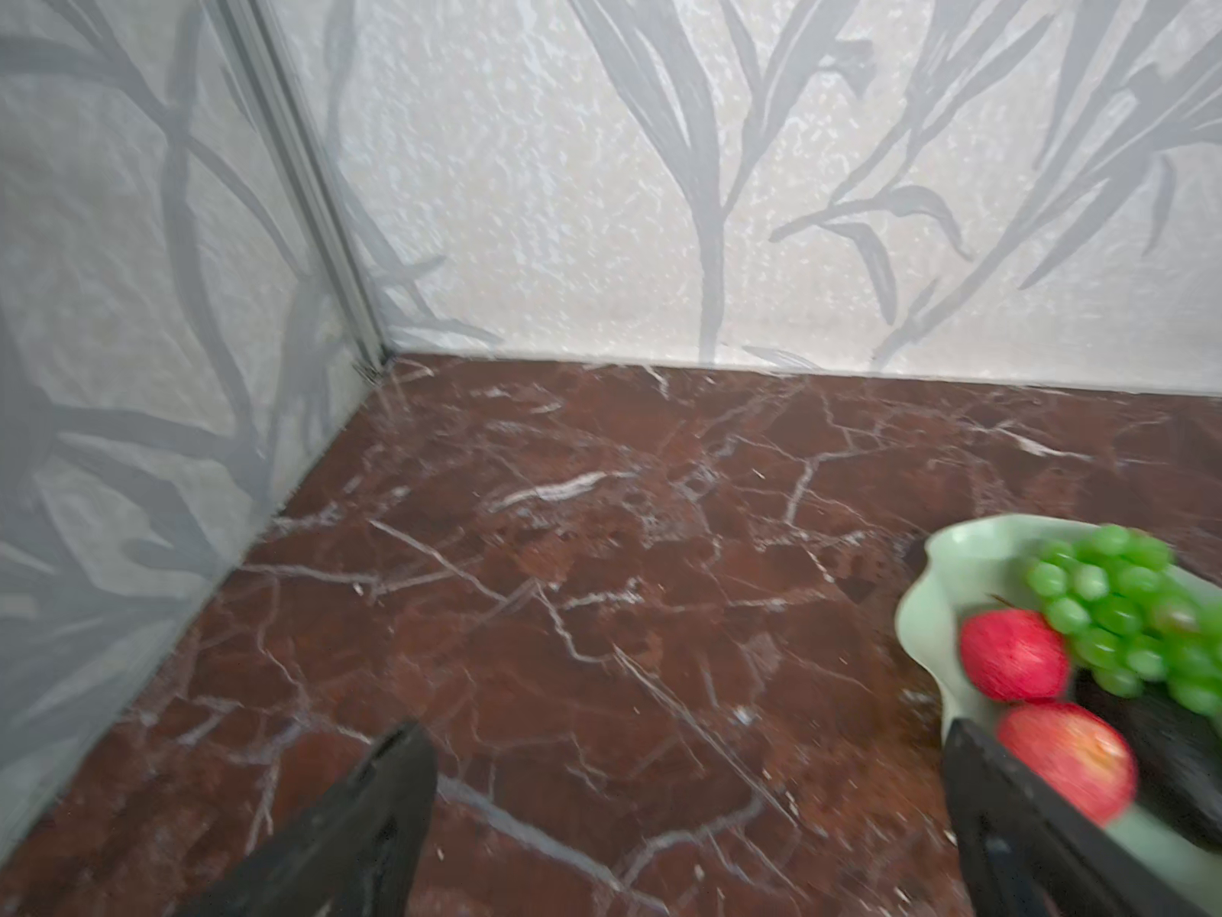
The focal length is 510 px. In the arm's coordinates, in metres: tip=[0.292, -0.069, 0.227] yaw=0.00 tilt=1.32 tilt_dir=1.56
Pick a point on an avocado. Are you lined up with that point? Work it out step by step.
Avocado: pixel (1190, 785)
Spot straight below the gripper: below the picture
Offset right in the picture ≈ 0.265 m
Offset up in the picture ≈ 0.054 m
Picture right, in the arm's axes = (cos(yaw), sin(yaw)) = (cos(0.00), sin(0.00)) = (1.000, 0.000)
Picture up, in the arm's axes = (-sin(yaw), cos(yaw)) = (0.000, 1.000)
Move = offset right · picture right + offset up · picture up = 0.265 · (1.000, 0.000) + 0.054 · (0.000, 1.000) = (0.265, 0.054) m
Target = tip + move = (0.292, -0.069) + (0.265, 0.054) = (0.557, -0.015) m
Distance to move = √(0.265² + 0.054²) = 0.270 m
Lined up (within 0.02 m)? 0.270 ≥ 0.02, so no
